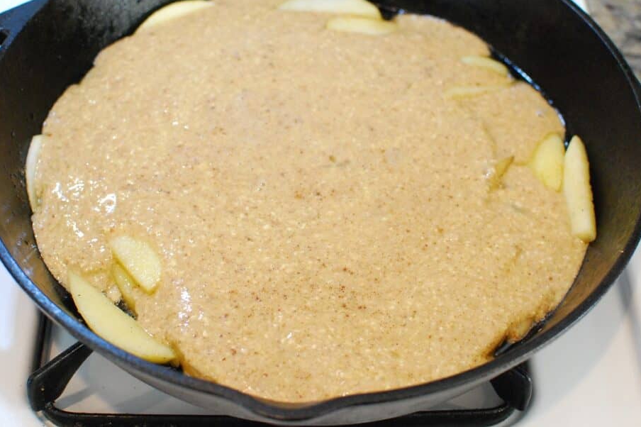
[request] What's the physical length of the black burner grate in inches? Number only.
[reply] 8.5
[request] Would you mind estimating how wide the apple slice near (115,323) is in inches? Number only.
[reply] 0.6
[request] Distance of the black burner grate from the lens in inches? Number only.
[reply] 18.5
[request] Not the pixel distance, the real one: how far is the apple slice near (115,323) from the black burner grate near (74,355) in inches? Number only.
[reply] 1.0
